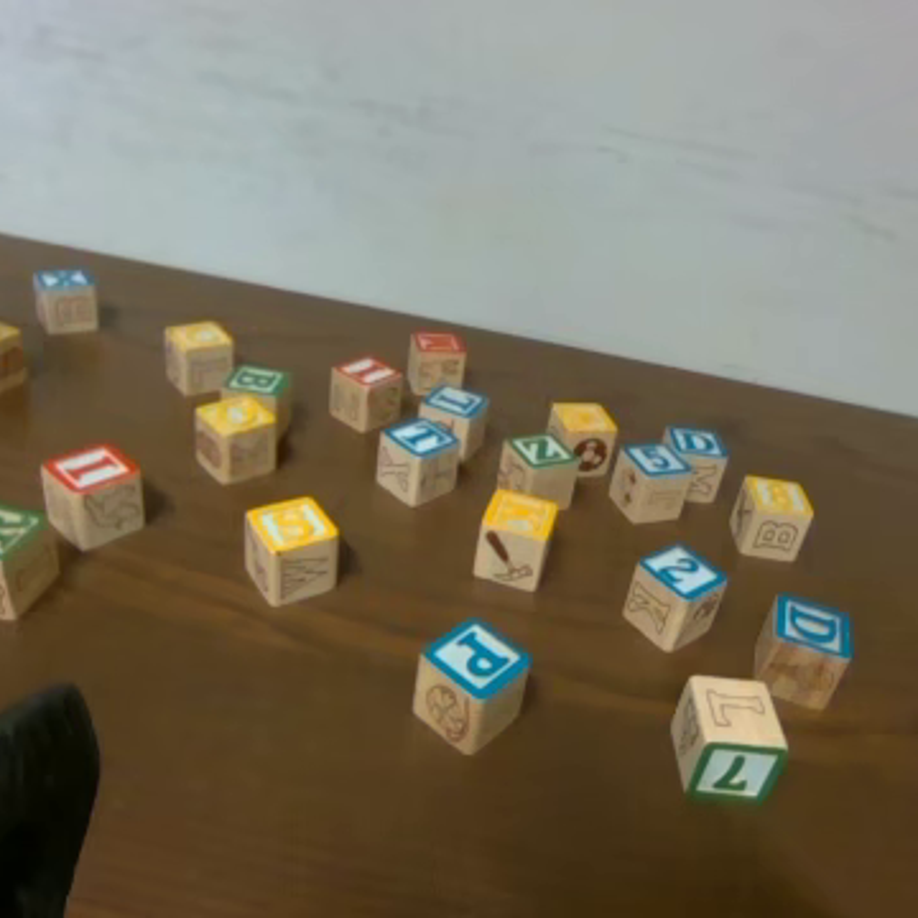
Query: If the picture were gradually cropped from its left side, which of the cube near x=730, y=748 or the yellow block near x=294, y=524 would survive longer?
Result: The cube
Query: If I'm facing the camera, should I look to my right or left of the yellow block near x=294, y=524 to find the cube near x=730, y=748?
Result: Left
